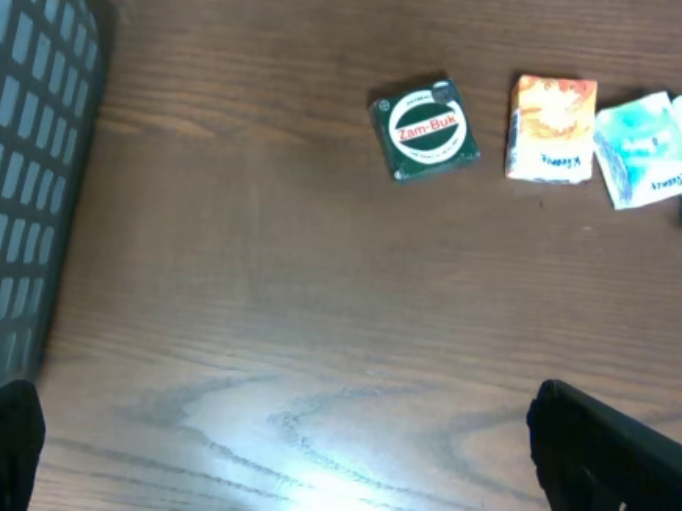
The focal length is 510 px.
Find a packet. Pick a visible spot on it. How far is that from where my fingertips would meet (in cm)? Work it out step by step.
Where the fingertips would meet: pixel (275, 410), depth ≈ 9.5 cm
Packet: pixel (646, 150), depth ≈ 35.1 cm
Forward = object depth − fingertip depth = 35.1 − 9.5 = 25.6 cm
Right of the fingertips ≈ 25.6 cm
Down from the fingertips ≈ -9.0 cm
Distance = √(forward² + right² + down²) = √(25.6² + 25.6² + (-9.0)²) = 37.3 cm
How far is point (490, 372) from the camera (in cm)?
37.2
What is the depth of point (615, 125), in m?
0.36
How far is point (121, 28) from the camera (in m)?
0.42
